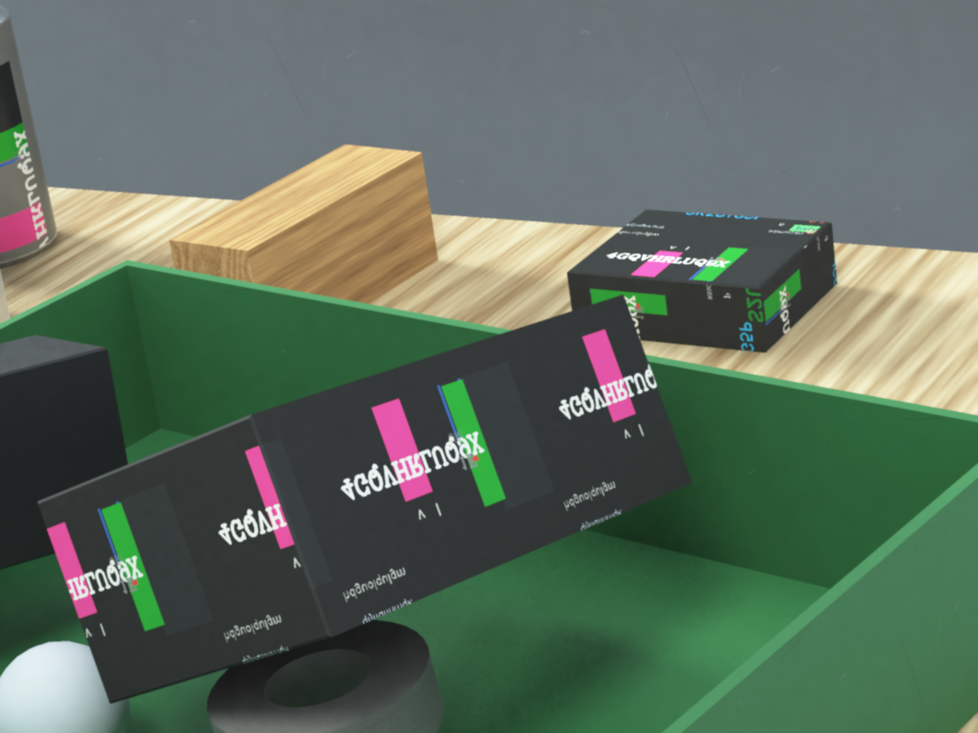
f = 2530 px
Query: Tell me the distance between the camera and the spot at pixel (311,714). A rough figure will do.
Result: 72 cm
Query: How far away from the viewer does the block at (323,228) sit? A rough figure will do.
Result: 111 cm
Query: How far is the spot at pixel (702,532) from where the picture was taken? A rough figure will do.
Result: 86 cm
Query: Is the box at (361,498) further back in the scene than the spot at pixel (411,208)?
Result: no
